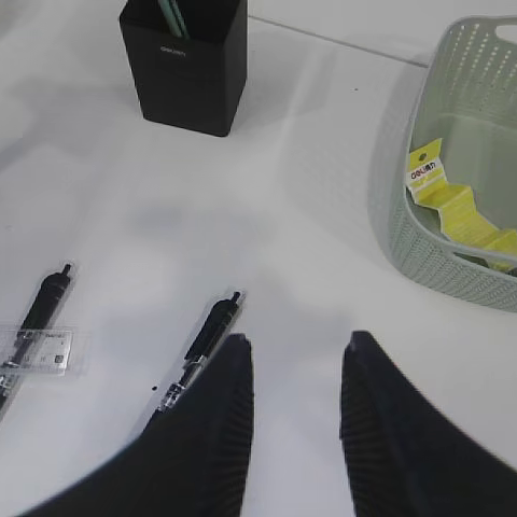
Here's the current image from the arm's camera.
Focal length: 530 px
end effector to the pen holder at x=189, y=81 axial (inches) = 12.2
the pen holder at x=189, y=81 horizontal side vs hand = left
